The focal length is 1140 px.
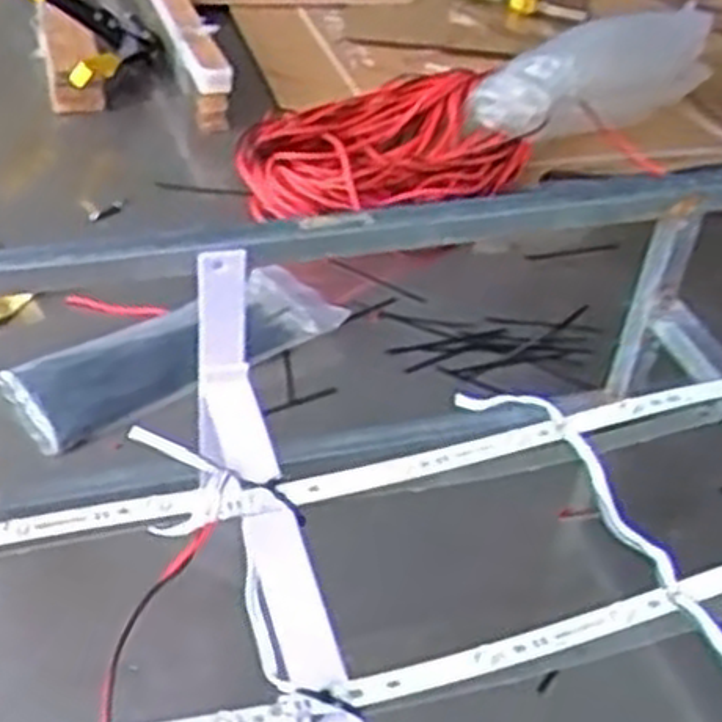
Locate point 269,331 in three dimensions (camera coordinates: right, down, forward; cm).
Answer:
(-7.5, -2.4, 92.7)

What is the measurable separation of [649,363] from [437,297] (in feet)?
0.728

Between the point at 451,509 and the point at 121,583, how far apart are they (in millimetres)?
245

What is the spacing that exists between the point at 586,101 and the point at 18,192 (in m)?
0.611

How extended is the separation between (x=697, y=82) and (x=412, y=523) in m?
0.687

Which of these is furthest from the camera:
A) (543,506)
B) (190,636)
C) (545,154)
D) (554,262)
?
(545,154)

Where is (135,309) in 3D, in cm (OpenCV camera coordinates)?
(-18.5, -4.2, 93.2)

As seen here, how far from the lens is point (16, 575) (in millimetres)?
723

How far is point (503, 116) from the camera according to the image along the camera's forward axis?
1.142 m

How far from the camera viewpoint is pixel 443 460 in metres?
0.683

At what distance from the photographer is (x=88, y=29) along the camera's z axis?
4.340 ft

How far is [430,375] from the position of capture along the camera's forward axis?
0.908m

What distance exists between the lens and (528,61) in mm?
1119

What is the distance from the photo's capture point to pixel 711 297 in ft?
3.345

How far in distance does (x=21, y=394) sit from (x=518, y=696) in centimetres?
42.1

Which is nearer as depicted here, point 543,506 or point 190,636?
point 190,636

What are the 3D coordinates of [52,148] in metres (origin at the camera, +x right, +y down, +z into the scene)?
(-0.337, -0.233, 1.234)

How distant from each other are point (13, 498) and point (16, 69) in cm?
75.9

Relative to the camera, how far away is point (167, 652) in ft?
2.377

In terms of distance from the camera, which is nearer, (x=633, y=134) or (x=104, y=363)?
(x=104, y=363)

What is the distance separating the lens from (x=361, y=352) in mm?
926

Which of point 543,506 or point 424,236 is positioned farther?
point 543,506

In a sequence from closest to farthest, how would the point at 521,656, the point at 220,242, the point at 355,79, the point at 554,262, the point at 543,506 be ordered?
the point at 521,656 → the point at 220,242 → the point at 543,506 → the point at 554,262 → the point at 355,79
